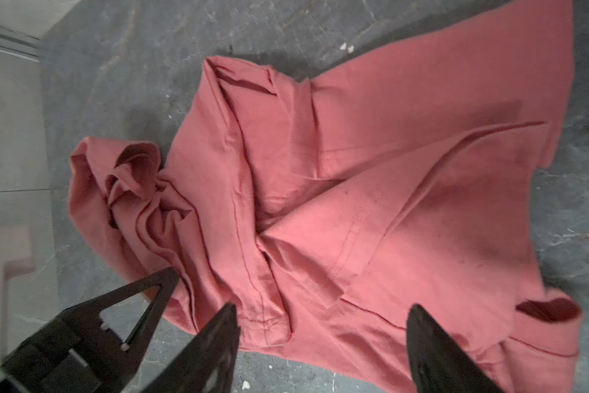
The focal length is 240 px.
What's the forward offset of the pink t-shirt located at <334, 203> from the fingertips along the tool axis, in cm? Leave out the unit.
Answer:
8.3
